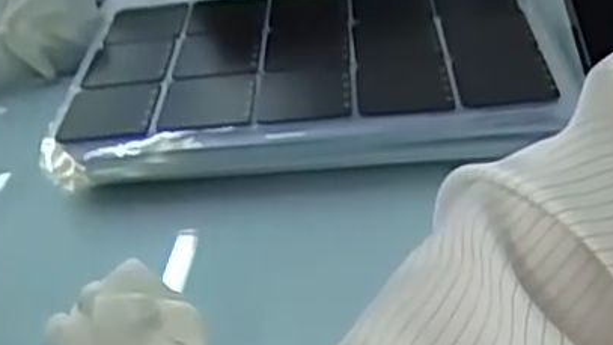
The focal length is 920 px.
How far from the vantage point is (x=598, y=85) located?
1.120 feet

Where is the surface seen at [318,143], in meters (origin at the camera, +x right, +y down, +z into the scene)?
(0.006, -0.014, 0.457)

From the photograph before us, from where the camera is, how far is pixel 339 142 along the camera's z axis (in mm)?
455

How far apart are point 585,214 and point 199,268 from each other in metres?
0.26

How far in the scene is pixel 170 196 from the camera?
0.48 metres

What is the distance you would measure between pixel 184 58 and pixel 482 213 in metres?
0.32

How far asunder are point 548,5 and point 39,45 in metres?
0.41

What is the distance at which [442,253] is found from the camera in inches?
12.06

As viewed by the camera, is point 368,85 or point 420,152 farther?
point 368,85

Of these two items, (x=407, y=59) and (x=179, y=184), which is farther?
(x=407, y=59)

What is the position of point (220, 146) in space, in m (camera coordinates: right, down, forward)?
(-0.043, -0.013, 0.466)

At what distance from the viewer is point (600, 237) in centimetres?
29.7

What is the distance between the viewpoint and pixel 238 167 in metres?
0.47

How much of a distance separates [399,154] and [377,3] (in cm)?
19.8

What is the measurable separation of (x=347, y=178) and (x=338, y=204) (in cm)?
1.8

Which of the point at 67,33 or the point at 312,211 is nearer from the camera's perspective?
the point at 312,211

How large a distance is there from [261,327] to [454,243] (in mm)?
240

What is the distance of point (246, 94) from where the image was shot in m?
0.55

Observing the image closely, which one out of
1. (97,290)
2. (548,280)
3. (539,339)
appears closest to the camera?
(539,339)

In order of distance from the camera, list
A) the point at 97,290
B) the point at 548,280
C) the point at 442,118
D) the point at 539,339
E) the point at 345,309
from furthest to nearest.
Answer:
the point at 345,309
the point at 442,118
the point at 97,290
the point at 548,280
the point at 539,339

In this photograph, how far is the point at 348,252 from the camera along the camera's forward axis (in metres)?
0.50

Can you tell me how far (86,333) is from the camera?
1.124 ft

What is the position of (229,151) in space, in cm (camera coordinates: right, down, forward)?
(-3.9, -1.1, 46.5)
